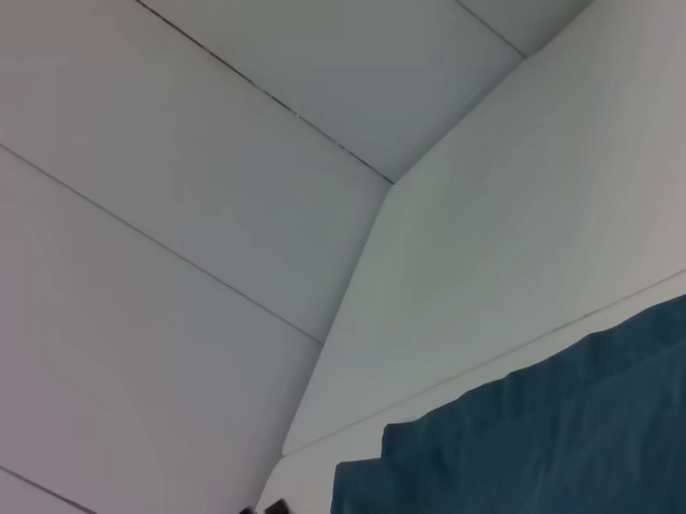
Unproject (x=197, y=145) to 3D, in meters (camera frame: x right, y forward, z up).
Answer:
(-0.258, 1.111, 0.198)

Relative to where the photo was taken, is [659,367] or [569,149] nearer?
[659,367]

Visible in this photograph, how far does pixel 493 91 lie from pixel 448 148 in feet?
0.377

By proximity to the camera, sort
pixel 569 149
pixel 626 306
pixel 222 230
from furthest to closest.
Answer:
pixel 222 230
pixel 569 149
pixel 626 306

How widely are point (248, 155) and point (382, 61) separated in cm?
28.3

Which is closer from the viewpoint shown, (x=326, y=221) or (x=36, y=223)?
(x=36, y=223)

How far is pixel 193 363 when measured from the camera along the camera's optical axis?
3.226 feet

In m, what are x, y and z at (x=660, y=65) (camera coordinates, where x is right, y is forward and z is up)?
(0.297, 0.624, 0.186)

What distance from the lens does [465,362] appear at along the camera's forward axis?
0.620 metres

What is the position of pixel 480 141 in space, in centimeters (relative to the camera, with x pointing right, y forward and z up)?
(19.7, 97.5, 17.8)

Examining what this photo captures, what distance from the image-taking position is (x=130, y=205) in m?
1.023

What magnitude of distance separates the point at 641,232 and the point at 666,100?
0.157 metres

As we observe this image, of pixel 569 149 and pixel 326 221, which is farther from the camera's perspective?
pixel 326 221

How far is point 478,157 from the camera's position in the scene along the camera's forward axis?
94.0 centimetres

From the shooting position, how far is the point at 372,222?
4.047 feet

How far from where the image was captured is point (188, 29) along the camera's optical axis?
1124 mm

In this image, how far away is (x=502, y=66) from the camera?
104.4cm

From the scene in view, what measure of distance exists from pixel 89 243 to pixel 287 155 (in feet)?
1.267

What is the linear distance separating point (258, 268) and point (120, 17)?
48.6 centimetres

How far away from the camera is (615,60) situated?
0.722m

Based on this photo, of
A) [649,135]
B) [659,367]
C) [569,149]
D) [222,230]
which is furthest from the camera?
[222,230]

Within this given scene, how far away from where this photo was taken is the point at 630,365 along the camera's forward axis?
42.6cm

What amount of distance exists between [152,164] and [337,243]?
0.344 m
